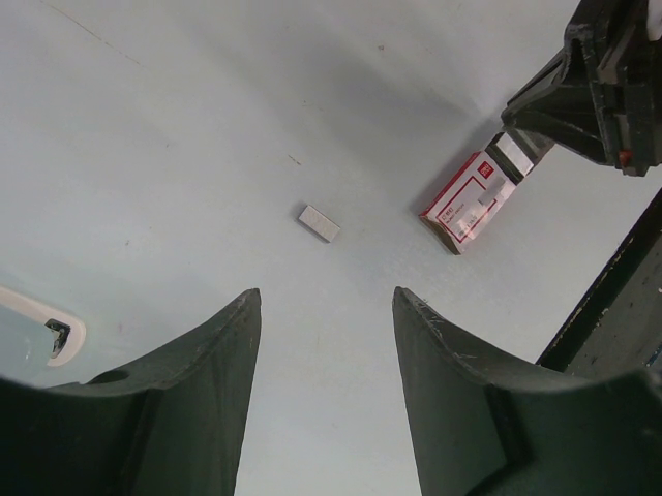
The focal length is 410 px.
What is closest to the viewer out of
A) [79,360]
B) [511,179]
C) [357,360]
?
[79,360]

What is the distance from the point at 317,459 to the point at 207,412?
21.3 centimetres

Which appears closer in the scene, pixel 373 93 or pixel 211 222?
pixel 211 222

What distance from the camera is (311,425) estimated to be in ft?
0.888

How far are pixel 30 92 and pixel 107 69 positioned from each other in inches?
1.73

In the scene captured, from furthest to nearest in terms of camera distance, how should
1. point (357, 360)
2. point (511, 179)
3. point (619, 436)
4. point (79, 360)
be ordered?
point (511, 179) > point (357, 360) > point (79, 360) > point (619, 436)

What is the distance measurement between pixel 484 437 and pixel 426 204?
24.4 cm

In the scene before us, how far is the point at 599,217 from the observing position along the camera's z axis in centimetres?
33.2

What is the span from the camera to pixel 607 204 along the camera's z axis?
0.336m

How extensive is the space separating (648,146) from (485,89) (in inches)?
5.51

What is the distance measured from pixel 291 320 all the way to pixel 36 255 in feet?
0.510

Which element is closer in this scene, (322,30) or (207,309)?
(207,309)

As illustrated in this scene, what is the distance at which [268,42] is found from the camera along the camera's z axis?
0.886 feet

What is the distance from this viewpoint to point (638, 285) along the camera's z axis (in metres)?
0.329

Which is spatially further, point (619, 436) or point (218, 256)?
point (218, 256)

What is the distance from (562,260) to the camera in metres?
0.322

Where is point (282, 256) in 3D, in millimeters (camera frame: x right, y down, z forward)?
(-34, 4, 269)

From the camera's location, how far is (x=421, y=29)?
30.0cm

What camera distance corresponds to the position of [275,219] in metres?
0.268

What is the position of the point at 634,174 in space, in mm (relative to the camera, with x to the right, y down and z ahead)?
(169, -43, 225)

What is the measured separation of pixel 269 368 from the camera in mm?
265

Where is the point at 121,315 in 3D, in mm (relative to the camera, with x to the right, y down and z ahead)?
(-129, 39, 244)

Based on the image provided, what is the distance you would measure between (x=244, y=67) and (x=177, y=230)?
116 millimetres
